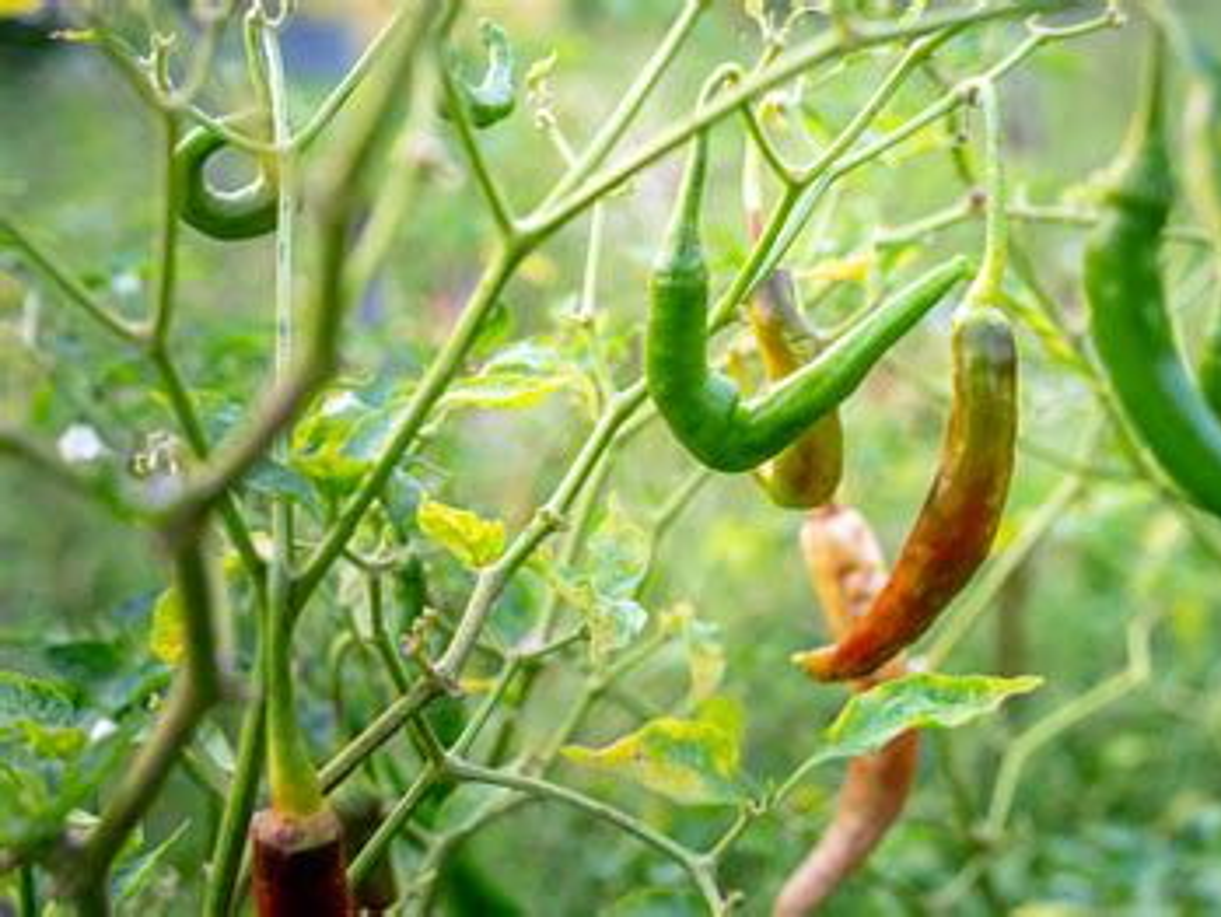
**Camera-to-green leaf at (914,708) range?**
I'd estimate 514 millimeters.

**Camera-to-hanging pepper at (956,477) range?**
I'd estimate 510 millimeters.

**Camera-to-point (676,313) range?**
I'd estimate 476 millimeters.

**Camera-to-point (701,747) range?**
I'd estimate 544 millimeters.

**Camera-to-point (236,211) range?**
I'd estimate 508 millimeters.

**Camera-to-point (481,544) range?**
I'd estimate 508 millimeters.

**How far do you reckon point (481,544) is from the green leaf at (914,708)?**
88 millimeters or so.

